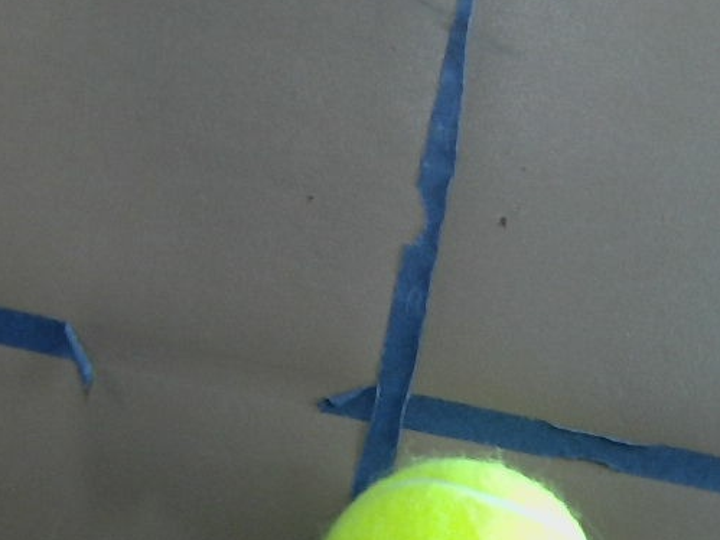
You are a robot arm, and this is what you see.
Q: Checking: how far is pixel (x=510, y=212) from my camera right now, in centimeters?
A: 19.0 centimetres
Q: Does pixel (x=628, y=88) fall at a range of less than 9.6 centimetres from the camera? Write 1 for yes and 0 for no.
A: 0
Q: How far does pixel (x=502, y=348) lie from the point of view of this shot, in centimeters?
A: 18.7 centimetres
